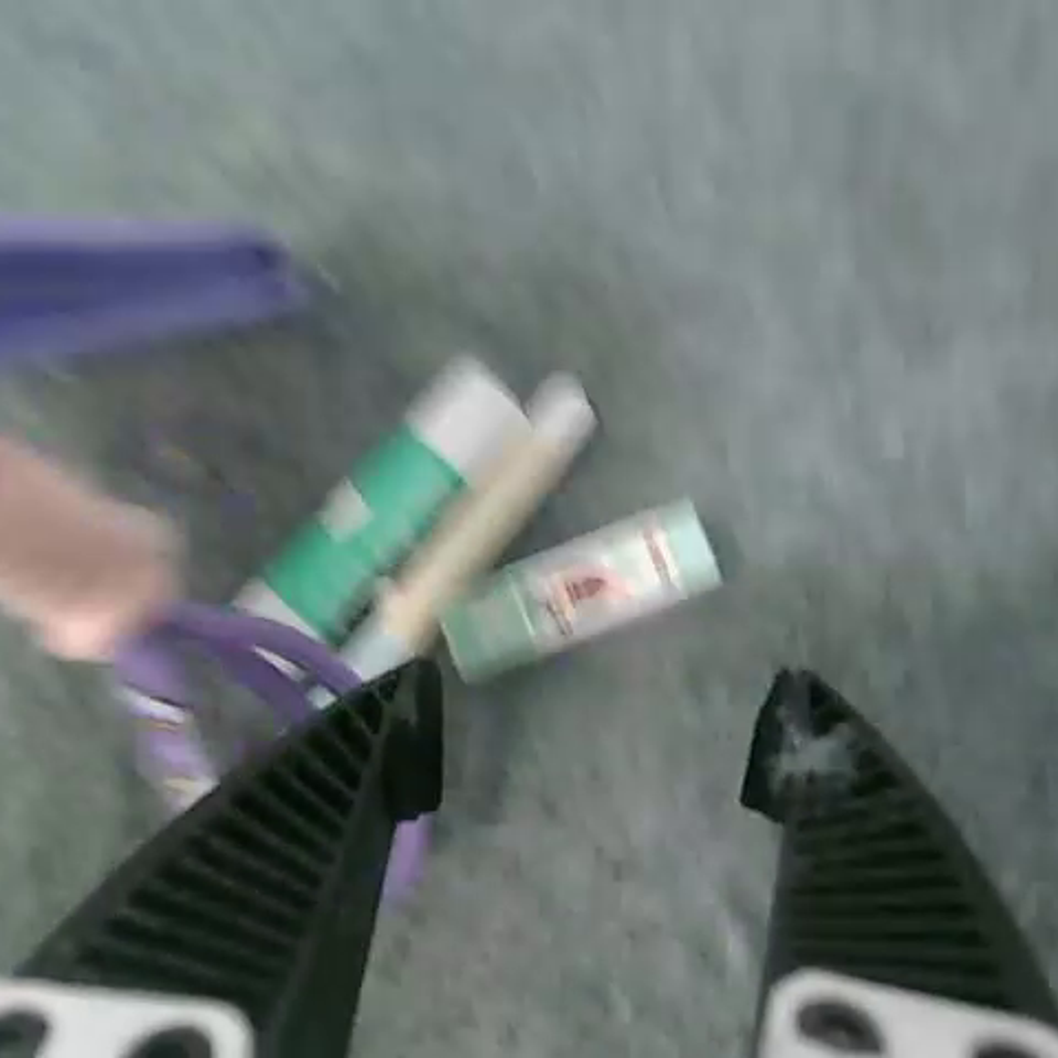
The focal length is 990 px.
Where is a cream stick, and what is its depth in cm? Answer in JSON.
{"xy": [483, 512], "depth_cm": 22.3}
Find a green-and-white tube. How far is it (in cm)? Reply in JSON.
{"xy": [375, 516], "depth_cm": 21.9}
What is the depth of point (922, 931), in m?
0.084
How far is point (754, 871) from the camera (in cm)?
19.9
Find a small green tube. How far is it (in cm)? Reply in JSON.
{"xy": [583, 591], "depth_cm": 20.6}
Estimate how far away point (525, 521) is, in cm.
23.2
